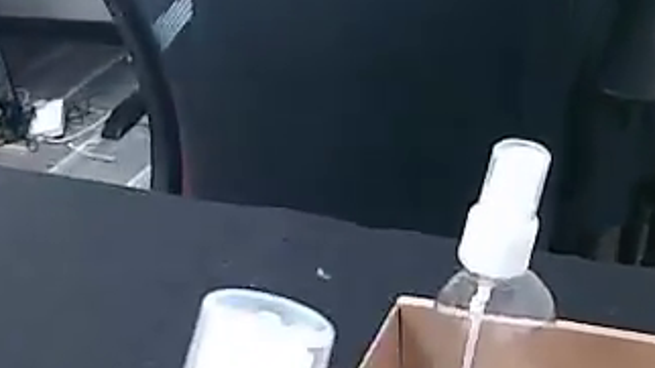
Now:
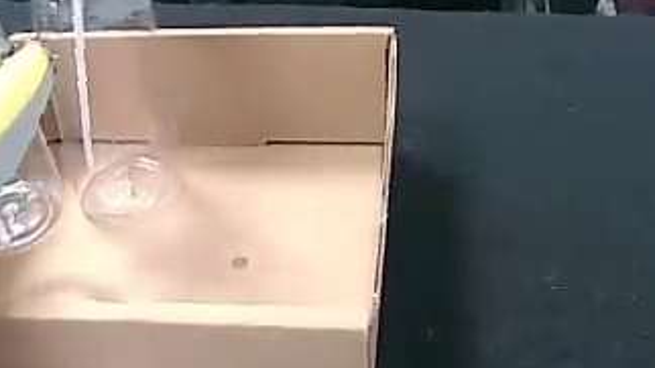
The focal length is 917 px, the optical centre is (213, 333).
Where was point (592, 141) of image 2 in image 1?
out of view
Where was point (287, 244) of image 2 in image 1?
out of view
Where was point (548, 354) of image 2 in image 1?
out of view
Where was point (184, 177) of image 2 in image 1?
out of view
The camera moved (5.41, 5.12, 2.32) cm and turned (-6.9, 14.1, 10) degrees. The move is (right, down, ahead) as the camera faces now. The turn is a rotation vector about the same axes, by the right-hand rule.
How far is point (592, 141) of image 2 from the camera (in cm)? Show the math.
Same point in image 1: out of view, so can't triangulate
Depth ≈ 34.6 cm
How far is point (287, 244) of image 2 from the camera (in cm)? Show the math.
Same point in image 1: out of view, so can't triangulate
Depth ≈ 32.9 cm
